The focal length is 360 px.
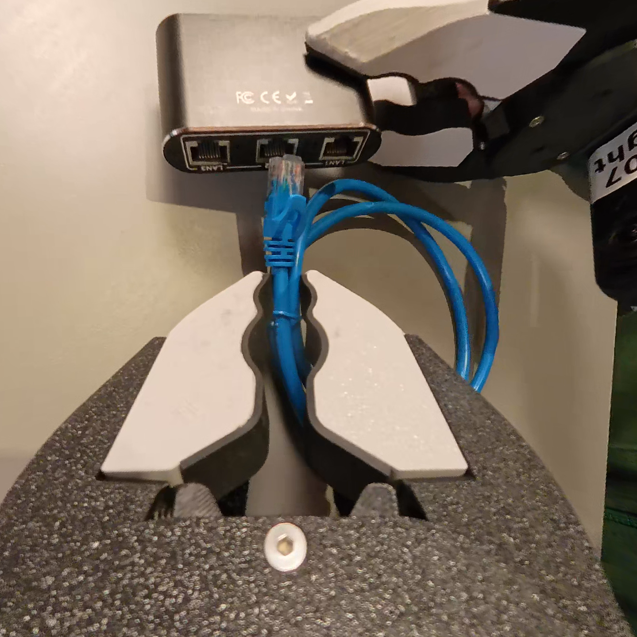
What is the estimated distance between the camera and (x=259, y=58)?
0.384 ft

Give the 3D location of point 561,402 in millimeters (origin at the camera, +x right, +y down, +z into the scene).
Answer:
(158, 53, 255)

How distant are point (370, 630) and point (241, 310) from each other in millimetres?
76

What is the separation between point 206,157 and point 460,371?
0.160 meters

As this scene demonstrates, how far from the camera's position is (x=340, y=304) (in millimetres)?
107

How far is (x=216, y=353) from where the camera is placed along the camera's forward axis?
0.286 ft

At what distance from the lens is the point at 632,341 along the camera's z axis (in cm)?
30.6

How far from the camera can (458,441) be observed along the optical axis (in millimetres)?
72

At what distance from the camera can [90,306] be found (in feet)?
0.378

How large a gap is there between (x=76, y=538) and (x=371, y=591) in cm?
4.3

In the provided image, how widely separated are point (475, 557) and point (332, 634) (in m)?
0.022

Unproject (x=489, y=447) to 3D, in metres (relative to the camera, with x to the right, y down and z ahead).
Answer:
(0.031, 0.024, 0.072)

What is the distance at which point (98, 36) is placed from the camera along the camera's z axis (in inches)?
5.01

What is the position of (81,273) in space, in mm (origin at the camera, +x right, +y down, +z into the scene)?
(-83, -16, 115)

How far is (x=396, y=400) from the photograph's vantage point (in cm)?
7.9

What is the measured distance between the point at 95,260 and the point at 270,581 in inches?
4.52

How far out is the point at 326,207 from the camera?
175 mm
